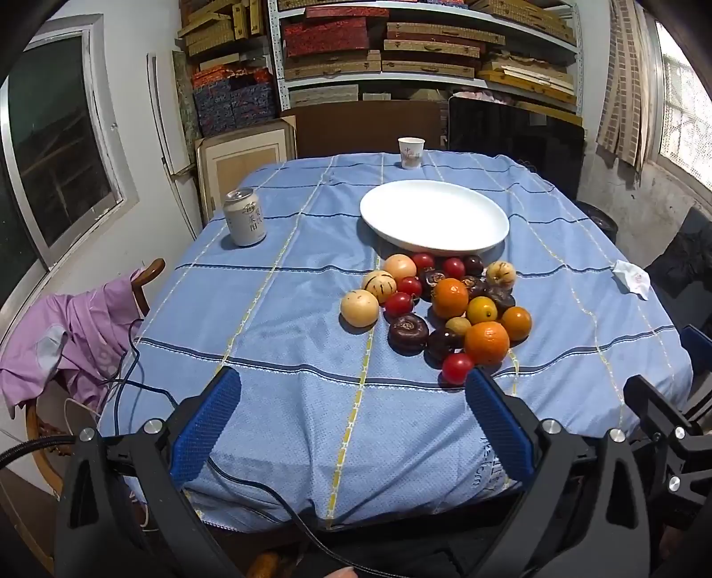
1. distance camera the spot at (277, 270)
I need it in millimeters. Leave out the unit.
393
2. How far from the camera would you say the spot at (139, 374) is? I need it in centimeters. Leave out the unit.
25.7
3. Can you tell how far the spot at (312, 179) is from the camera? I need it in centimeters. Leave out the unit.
66.4
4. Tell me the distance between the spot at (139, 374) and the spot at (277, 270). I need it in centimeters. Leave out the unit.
24.8
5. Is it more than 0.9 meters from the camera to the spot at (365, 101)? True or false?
true
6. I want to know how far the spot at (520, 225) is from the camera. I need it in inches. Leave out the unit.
17.3
